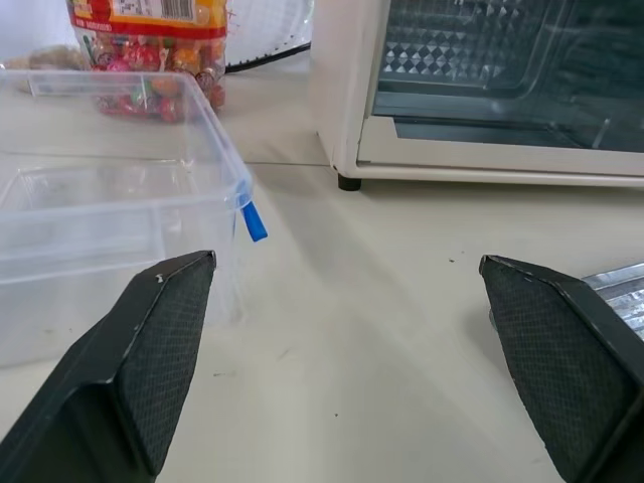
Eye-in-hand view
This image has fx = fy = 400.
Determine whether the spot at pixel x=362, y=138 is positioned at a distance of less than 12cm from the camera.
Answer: nope
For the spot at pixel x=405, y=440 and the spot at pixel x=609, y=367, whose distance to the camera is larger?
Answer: spot at pixel x=405, y=440
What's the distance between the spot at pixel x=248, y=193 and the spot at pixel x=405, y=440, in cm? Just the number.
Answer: 10.7
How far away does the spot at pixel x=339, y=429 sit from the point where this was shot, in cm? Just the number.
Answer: 14.3
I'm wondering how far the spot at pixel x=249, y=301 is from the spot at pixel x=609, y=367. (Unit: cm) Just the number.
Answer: 15.7
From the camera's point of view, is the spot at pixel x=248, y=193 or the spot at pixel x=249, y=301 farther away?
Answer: spot at pixel x=249, y=301
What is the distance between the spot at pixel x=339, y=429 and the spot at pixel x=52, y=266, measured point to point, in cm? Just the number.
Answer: 11.6
